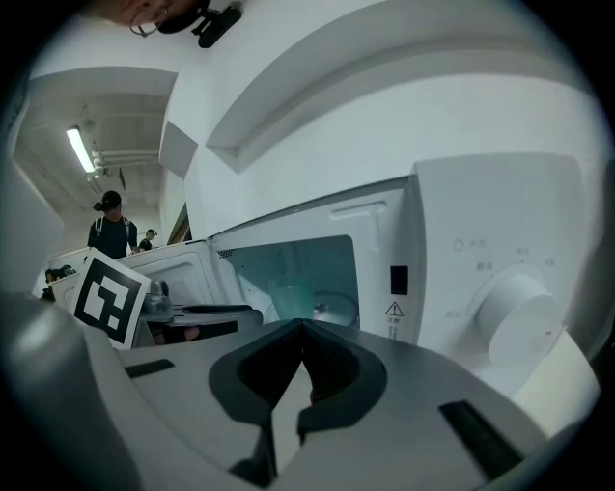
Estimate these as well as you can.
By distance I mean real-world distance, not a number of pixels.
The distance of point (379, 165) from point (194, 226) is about 85.3 cm.
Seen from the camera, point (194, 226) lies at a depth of 65.7 cm.
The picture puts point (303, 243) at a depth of 45.2 cm.
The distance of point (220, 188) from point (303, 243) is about 46.4 cm.
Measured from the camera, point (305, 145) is 40.0 cm away.
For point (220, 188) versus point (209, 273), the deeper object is point (220, 188).
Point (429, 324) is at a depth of 6.0 cm.
